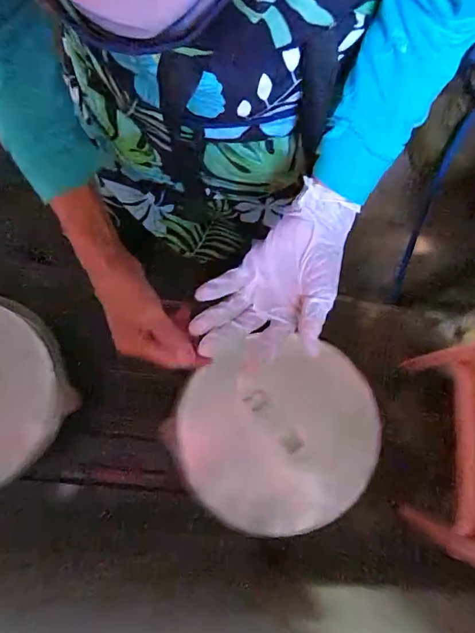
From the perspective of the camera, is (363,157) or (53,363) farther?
(53,363)

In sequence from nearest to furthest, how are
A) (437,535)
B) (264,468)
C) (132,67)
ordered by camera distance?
(132,67) < (264,468) < (437,535)

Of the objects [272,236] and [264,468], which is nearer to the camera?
[272,236]

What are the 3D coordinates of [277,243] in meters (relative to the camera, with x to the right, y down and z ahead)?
(0.039, -0.070, 0.388)

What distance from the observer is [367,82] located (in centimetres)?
33.4

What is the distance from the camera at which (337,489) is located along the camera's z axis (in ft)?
1.582

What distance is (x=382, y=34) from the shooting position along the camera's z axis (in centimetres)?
31.9

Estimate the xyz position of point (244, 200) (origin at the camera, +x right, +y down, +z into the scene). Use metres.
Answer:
(0.010, -0.161, 0.562)

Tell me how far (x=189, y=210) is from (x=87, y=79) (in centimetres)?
22.4

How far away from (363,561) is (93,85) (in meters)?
0.786

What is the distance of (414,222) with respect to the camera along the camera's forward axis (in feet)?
3.765

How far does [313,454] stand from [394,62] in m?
0.418

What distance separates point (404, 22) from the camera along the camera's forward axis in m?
0.306

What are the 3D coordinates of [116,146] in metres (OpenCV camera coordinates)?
(-0.148, -0.208, 0.495)

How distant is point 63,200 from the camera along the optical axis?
34.9cm

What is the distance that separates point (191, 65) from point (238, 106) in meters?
0.060

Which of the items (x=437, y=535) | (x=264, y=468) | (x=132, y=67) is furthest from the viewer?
(x=437, y=535)

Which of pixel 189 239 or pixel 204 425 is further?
pixel 189 239

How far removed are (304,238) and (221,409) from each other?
0.863 ft

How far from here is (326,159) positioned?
1.196 ft

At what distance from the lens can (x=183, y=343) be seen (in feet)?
1.205

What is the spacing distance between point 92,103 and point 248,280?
0.880ft

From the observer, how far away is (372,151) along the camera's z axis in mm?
353
